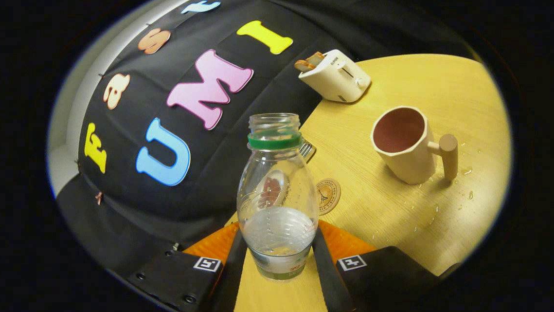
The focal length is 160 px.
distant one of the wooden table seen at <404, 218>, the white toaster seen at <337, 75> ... the white toaster
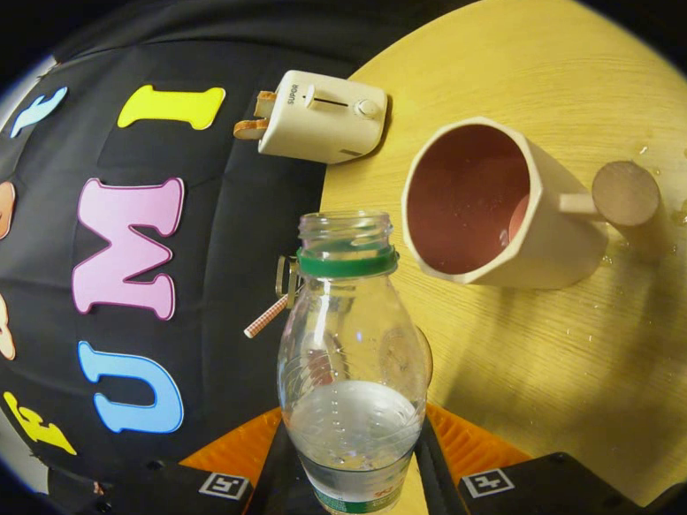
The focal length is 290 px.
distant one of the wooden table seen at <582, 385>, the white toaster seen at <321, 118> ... the white toaster
